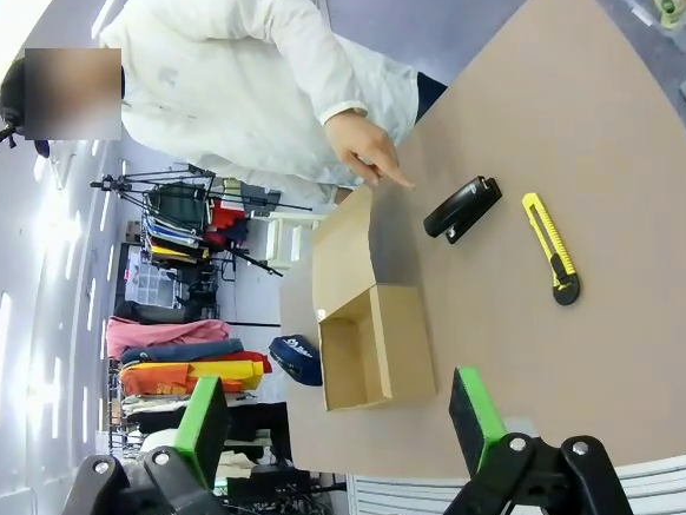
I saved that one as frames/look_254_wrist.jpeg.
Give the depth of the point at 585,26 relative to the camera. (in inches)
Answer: Roughly 16.3 in.
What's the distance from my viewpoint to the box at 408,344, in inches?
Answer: It's about 25.6 in away.
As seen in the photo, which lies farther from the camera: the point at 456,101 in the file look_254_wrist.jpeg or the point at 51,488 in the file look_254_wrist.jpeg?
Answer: Looks like the point at 51,488 in the file look_254_wrist.jpeg.
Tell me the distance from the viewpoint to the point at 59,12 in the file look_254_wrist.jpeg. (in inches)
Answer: It's roughly 110.8 in from the lens.
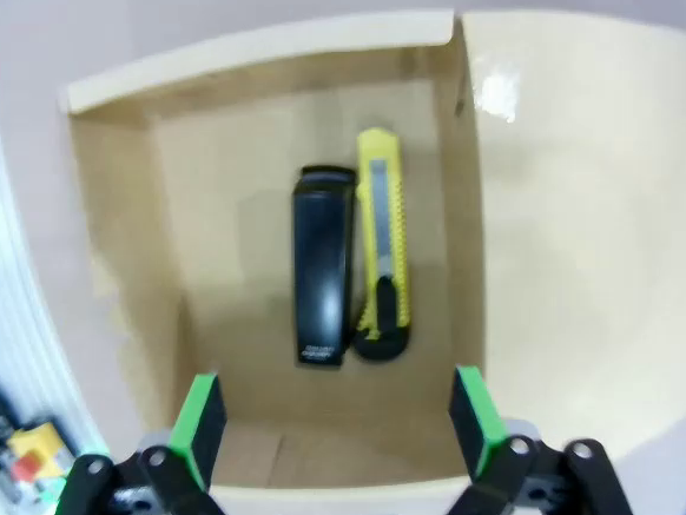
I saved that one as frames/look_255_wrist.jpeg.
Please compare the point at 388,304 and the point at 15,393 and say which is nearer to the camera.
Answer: Looks like the point at 388,304.
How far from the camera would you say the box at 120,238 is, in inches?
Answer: It's roughly 8.5 in from the lens.
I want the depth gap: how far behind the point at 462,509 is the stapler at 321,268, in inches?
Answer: About 6.1 in.
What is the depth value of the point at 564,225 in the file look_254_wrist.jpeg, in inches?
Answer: The camera is 17.9 in from the point at 564,225 in the file look_254_wrist.jpeg.
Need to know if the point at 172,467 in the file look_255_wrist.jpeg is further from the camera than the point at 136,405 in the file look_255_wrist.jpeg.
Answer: No
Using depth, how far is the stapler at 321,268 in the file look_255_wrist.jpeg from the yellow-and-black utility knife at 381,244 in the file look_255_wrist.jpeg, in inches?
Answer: That's roughly 1.7 in.
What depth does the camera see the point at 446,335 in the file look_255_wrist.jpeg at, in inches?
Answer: Estimated at 10.9 in.
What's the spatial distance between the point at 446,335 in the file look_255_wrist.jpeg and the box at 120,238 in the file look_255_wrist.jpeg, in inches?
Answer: Somewhere around 8.4 in.
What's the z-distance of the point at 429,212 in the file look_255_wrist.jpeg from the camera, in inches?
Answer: The depth is 10.1 in.
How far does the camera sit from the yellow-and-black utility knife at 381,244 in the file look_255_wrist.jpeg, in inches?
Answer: 10.0 in, roughly.
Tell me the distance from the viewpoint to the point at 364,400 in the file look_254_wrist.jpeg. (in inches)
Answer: 32.8 in or so.
